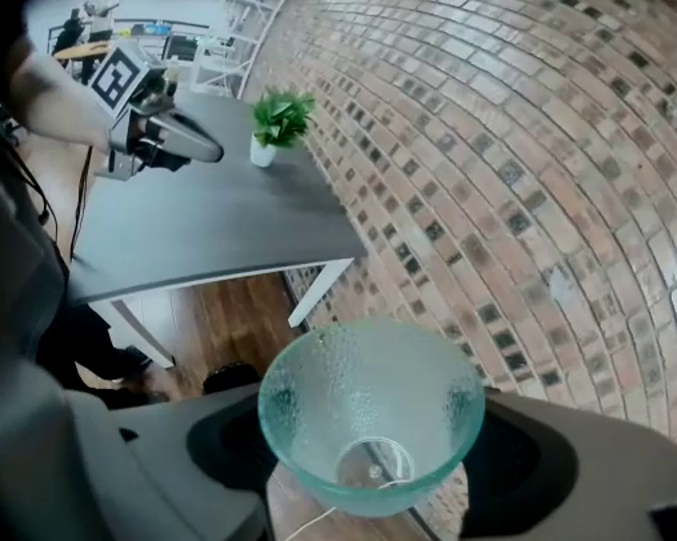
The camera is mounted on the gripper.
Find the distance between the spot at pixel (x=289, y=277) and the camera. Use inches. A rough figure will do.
49 inches
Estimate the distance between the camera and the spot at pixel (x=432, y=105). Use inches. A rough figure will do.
17 inches
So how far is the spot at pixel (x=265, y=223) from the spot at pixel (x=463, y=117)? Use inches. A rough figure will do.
23 inches
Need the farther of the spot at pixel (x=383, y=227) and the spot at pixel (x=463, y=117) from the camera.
The spot at pixel (x=383, y=227)
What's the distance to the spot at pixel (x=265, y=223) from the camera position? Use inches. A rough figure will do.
22 inches
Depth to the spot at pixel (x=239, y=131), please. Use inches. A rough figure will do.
30 inches
